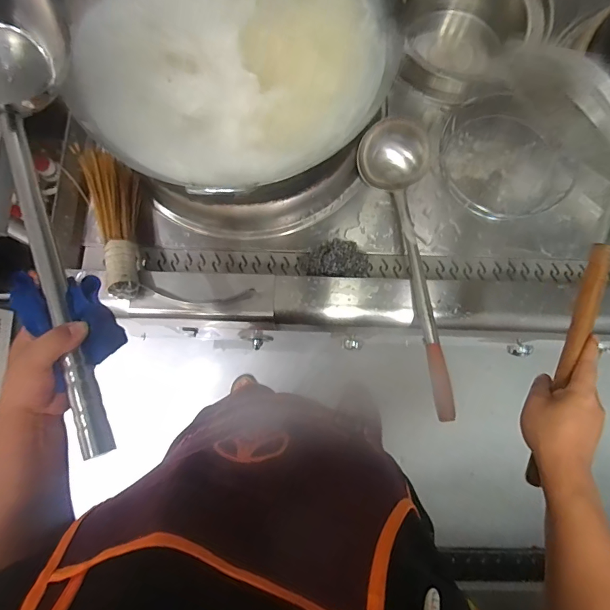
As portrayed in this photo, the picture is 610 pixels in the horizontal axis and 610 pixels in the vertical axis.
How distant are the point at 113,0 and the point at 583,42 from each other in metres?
0.835

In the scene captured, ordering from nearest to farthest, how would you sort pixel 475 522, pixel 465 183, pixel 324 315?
pixel 324 315 < pixel 465 183 < pixel 475 522

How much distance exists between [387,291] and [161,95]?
1.549 feet

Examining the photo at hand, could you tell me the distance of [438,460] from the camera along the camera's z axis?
1.401m

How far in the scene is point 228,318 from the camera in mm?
699

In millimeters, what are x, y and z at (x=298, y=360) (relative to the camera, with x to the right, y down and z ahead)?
(-23, 201, 1495)

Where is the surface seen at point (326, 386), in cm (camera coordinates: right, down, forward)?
(7.8, 29.8, 149.7)

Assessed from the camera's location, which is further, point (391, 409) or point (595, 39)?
point (391, 409)

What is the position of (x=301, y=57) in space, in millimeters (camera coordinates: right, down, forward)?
(-6, -394, 653)

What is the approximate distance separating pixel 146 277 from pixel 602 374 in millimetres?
1547

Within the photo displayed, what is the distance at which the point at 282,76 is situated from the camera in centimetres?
64.7

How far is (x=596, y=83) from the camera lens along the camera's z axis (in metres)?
0.487

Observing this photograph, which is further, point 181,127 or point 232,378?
point 232,378

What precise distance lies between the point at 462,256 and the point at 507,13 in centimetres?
49.7

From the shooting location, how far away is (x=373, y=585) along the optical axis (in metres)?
0.250

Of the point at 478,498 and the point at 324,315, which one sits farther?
the point at 478,498

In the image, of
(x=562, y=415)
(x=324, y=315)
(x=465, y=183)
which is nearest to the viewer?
(x=562, y=415)

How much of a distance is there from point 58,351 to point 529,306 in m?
0.681

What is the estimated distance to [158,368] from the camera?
1.489 metres

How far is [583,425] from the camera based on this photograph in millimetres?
427

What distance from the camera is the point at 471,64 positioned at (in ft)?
2.987

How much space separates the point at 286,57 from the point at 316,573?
69.7 centimetres

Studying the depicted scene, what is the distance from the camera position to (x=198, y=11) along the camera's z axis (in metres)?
0.670
